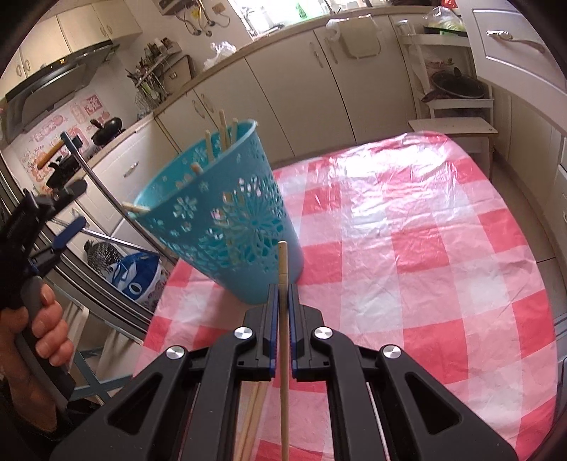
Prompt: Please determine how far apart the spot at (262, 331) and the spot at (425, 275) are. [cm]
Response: 16.9

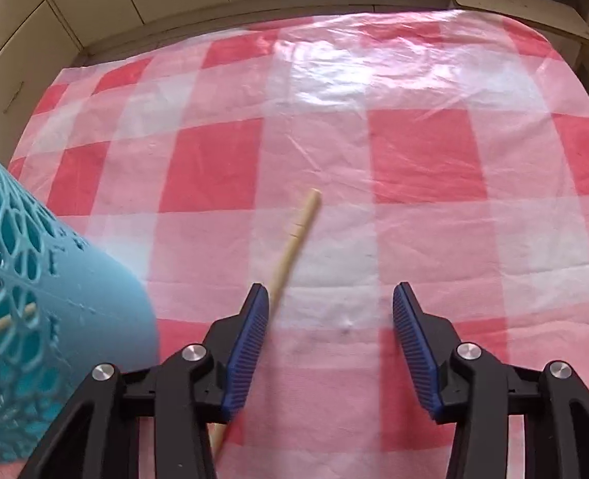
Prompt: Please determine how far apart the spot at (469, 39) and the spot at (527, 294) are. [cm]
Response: 16.9

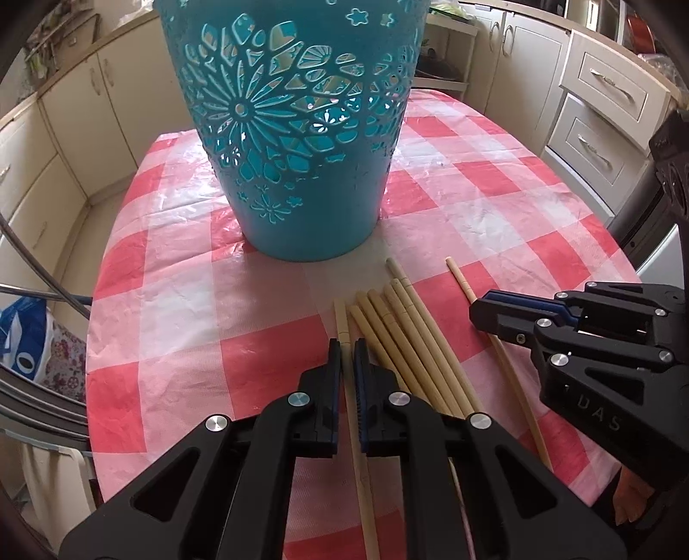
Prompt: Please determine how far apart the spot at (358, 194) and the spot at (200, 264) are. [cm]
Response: 11.1

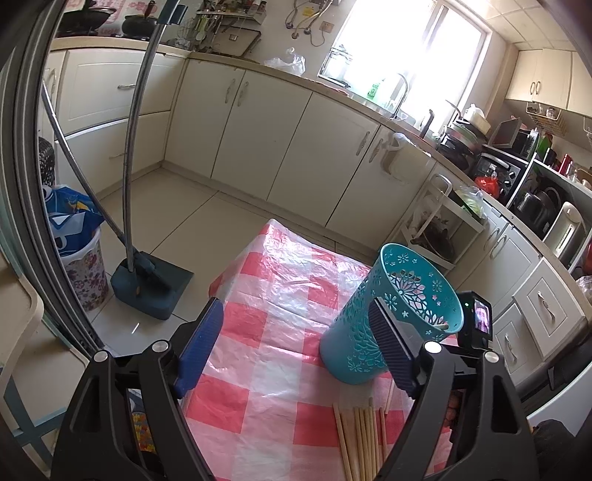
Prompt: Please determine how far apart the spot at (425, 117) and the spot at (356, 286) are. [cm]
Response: 158.4

